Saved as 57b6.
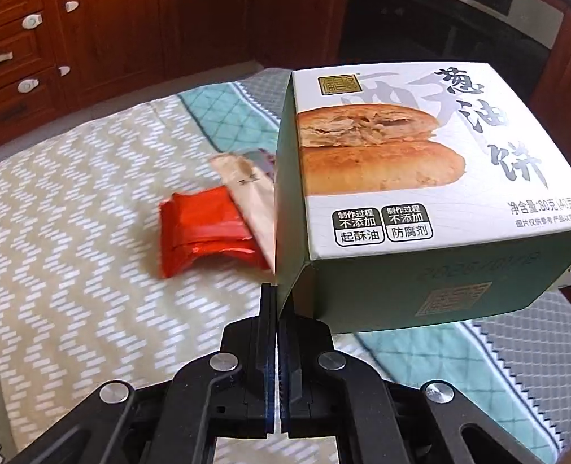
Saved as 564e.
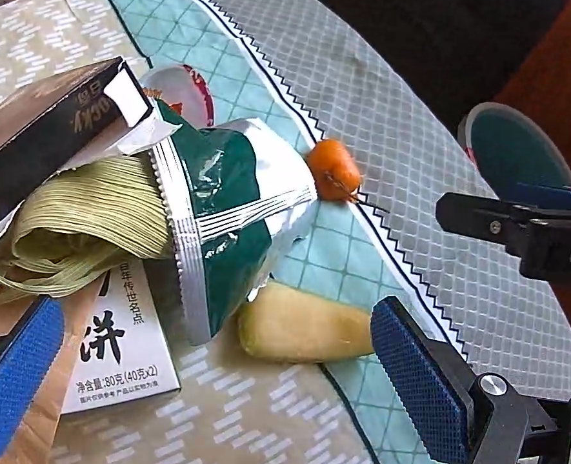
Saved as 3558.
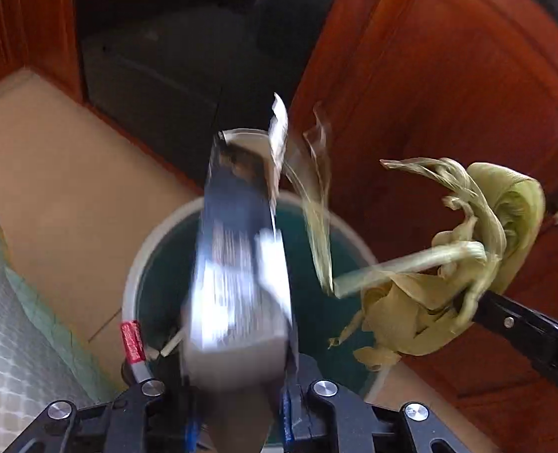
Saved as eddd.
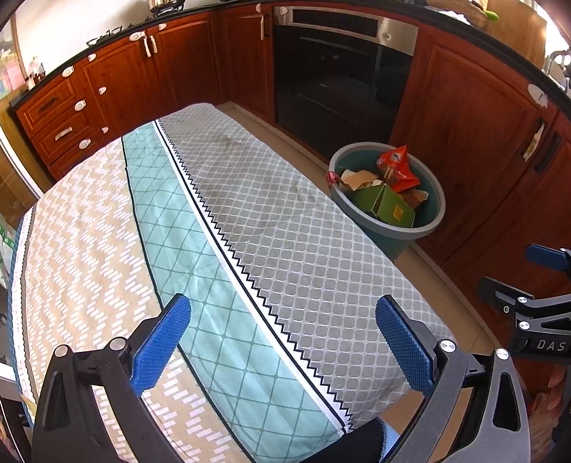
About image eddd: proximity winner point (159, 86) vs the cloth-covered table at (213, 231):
cloth-covered table at (213, 231)
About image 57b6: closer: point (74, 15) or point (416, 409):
point (416, 409)
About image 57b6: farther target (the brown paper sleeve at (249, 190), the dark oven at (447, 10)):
dark oven
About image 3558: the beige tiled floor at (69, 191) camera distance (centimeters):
67.3
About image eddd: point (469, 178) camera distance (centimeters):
43.4
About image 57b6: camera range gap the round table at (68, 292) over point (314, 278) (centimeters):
16.5
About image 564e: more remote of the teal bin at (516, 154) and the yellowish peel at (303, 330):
teal bin
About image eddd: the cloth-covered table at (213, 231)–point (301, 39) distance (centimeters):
78.0
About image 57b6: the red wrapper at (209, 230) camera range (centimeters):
26.6
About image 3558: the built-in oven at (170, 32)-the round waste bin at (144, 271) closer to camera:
round waste bin
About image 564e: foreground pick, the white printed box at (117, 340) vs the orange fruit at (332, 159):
white printed box
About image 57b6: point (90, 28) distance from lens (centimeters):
90.1
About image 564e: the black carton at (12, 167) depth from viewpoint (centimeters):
10.0
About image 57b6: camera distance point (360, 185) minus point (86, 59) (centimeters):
-88.6
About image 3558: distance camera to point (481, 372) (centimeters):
48.4
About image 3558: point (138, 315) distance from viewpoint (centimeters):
20.6
